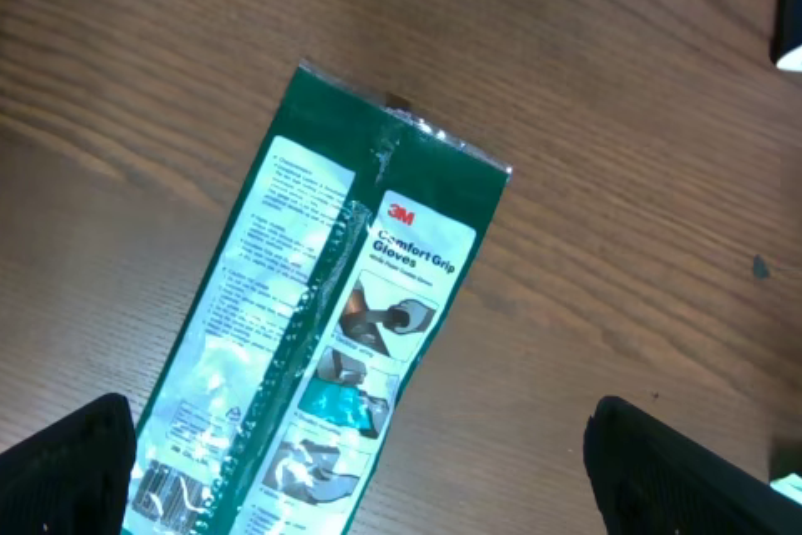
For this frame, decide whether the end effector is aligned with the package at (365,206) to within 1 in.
no
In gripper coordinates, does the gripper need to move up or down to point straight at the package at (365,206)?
It's down in the gripper's frame.
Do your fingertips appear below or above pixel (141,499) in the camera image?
In the camera image, the fingertips are above pixel (141,499).
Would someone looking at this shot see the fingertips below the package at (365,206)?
Yes.
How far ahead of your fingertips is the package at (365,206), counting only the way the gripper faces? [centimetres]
I'd say 21.2 cm.
